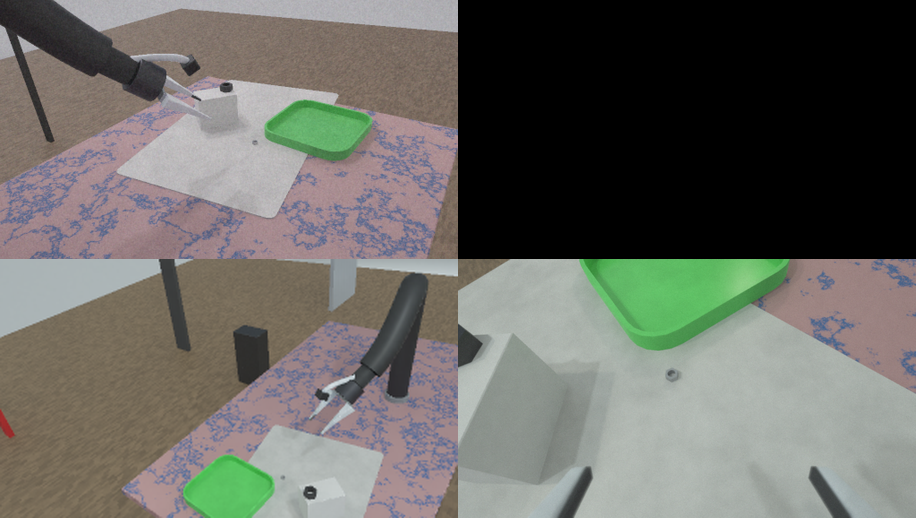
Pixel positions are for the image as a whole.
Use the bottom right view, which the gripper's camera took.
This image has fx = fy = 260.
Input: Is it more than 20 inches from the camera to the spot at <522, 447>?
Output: no
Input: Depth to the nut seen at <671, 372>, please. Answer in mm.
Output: The nut seen at <671, 372> sits about 280 millimetres away.
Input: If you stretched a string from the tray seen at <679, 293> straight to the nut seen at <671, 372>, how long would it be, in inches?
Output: About 4.7 inches, straight-line.
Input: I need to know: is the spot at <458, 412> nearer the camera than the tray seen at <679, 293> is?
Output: yes
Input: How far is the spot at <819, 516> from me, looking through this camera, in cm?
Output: Around 20.2 centimetres.
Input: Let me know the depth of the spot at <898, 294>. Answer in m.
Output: Estimated at 0.299 metres.
